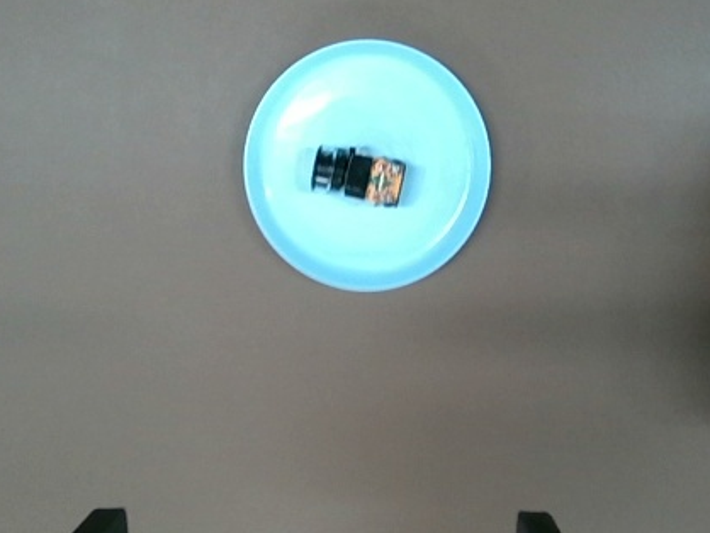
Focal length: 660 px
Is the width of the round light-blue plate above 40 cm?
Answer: no
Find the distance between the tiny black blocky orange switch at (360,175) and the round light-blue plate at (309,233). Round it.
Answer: about 7 cm
